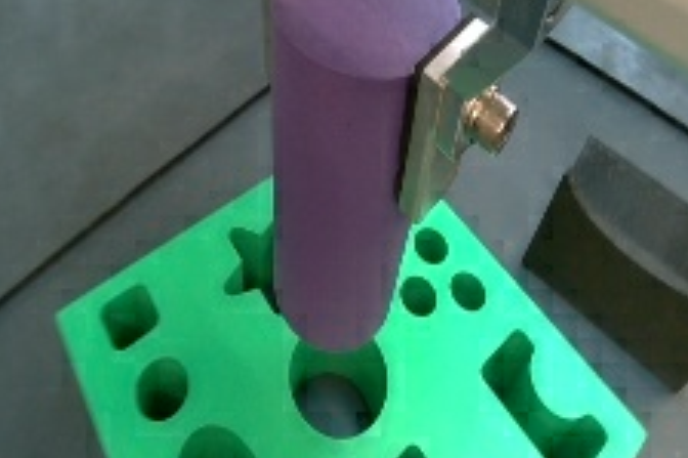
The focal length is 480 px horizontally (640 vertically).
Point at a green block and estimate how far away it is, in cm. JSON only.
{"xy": [489, 453], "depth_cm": 24.4}
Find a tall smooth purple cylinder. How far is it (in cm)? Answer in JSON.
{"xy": [354, 19], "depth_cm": 11.9}
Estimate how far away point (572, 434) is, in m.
0.266
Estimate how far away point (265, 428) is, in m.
0.240
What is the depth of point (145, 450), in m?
0.230
